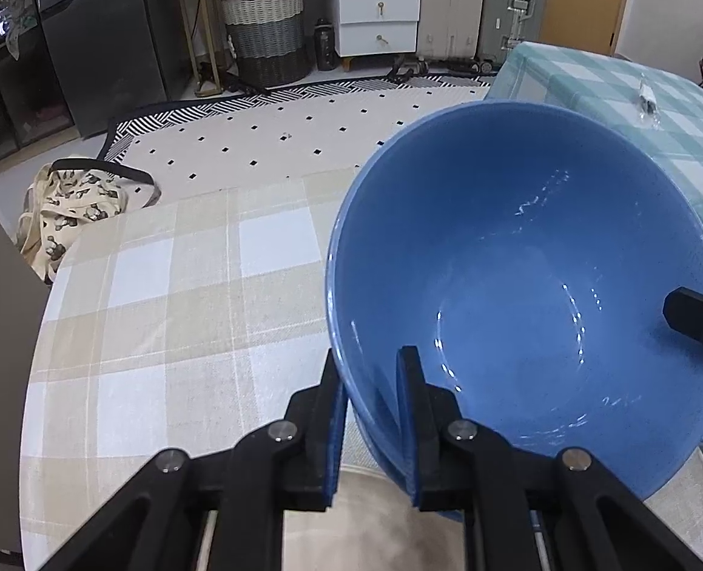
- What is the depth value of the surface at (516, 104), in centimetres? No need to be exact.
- about 14 cm
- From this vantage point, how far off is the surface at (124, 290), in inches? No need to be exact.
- about 13 in
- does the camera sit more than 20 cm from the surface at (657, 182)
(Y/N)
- N
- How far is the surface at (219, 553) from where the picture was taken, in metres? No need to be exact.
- about 0.05 m
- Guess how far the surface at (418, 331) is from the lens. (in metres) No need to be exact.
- about 0.17 m
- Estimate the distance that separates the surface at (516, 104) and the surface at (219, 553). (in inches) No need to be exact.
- about 7 in
